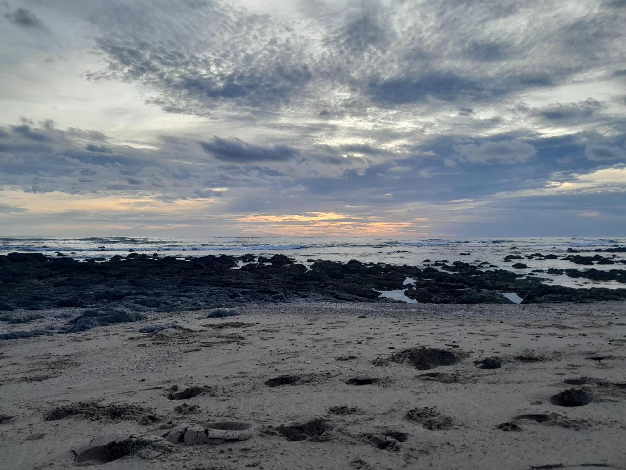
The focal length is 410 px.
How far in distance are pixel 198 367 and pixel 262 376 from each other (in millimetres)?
1085

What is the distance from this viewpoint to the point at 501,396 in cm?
439

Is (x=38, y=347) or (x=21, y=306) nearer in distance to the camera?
(x=38, y=347)

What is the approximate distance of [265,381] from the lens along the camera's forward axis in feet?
16.9

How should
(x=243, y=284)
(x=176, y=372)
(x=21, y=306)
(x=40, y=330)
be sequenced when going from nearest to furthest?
1. (x=176, y=372)
2. (x=40, y=330)
3. (x=21, y=306)
4. (x=243, y=284)

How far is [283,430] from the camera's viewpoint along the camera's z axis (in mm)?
3717

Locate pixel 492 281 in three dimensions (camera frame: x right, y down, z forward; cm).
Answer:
(853, 222, 1931)

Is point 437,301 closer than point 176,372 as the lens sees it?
No

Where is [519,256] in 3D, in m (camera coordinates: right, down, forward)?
(19.32, 2.03, 38.03)

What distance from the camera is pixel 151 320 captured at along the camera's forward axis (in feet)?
32.9

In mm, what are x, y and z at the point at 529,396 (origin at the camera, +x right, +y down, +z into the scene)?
(2320, 1724, 4355)

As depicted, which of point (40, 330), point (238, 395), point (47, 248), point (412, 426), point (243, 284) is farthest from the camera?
point (47, 248)

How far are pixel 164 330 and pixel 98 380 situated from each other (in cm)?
322

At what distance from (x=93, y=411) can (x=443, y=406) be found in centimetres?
364

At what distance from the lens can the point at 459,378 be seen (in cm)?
507

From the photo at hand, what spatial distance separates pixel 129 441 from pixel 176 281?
1609 cm

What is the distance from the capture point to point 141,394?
4746mm

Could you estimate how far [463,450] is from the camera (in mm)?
3246

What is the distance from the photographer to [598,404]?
4.04 meters

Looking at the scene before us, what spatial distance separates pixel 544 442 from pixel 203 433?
286 centimetres

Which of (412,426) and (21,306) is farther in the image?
(21,306)

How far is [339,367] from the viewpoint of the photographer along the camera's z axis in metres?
5.66

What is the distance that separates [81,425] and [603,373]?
19.3ft
